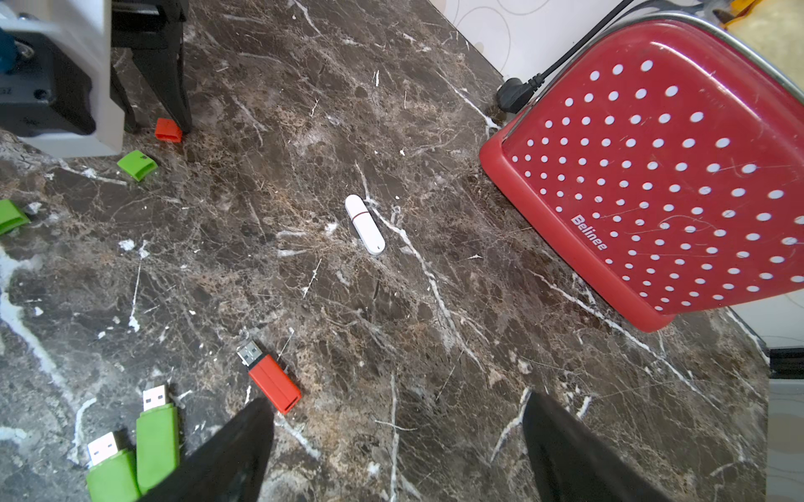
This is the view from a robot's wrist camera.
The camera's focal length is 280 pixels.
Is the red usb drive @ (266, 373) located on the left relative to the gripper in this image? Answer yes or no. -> Yes.
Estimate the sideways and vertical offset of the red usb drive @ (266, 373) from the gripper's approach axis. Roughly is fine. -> Shift 10 centimeters to the left and 8 centimeters down.
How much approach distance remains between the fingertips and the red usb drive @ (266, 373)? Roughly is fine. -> Around 8 centimeters to go.
